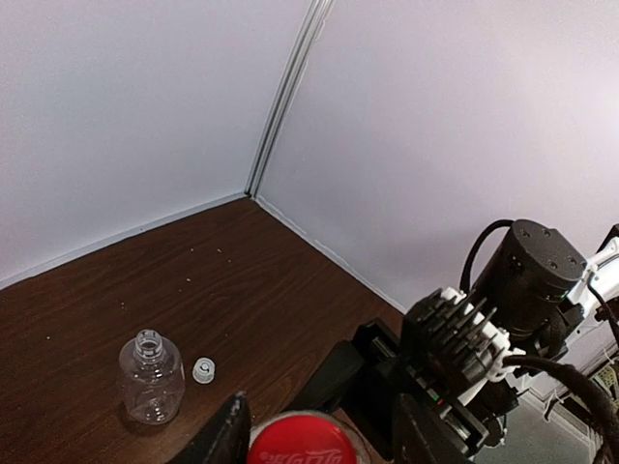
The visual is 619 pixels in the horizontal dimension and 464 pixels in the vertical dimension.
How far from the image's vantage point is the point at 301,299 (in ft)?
2.14

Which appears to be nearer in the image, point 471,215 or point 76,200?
point 76,200

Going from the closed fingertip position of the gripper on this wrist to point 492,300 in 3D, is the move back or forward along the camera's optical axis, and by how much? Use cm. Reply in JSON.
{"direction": "forward", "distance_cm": 8.4}

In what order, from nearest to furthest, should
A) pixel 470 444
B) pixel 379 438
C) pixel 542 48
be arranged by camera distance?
1. pixel 470 444
2. pixel 379 438
3. pixel 542 48

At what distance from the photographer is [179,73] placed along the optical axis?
50.5 centimetres

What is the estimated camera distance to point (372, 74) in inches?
25.75

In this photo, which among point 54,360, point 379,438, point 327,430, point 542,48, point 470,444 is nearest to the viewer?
point 327,430

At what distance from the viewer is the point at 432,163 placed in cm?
64.9

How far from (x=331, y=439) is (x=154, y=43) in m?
0.58

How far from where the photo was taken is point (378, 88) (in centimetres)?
65.8

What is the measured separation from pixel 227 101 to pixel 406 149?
15.93 inches

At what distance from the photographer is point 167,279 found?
0.56 metres

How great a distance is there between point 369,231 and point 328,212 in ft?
0.40

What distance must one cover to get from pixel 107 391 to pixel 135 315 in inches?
5.70

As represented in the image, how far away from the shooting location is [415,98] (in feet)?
2.04

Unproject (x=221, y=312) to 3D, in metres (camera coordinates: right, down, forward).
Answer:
(-0.172, 0.125, 0.550)

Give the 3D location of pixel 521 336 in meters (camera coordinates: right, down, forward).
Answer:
(0.131, 0.061, 0.176)

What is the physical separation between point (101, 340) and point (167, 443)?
18.8cm

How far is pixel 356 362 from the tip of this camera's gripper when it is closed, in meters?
0.07

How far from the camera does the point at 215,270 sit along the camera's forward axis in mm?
623

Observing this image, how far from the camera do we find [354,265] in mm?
834

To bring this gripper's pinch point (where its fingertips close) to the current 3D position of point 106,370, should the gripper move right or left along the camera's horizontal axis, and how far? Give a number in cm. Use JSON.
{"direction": "left", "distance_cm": 30.7}

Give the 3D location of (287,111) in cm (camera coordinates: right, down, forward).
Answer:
(-7.9, -34.0, 80.1)

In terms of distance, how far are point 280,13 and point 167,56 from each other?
286mm

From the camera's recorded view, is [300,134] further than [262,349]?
Yes

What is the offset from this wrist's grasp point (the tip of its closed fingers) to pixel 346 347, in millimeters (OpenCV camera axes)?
(15, 5, 78)

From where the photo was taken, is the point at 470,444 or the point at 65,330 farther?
the point at 65,330
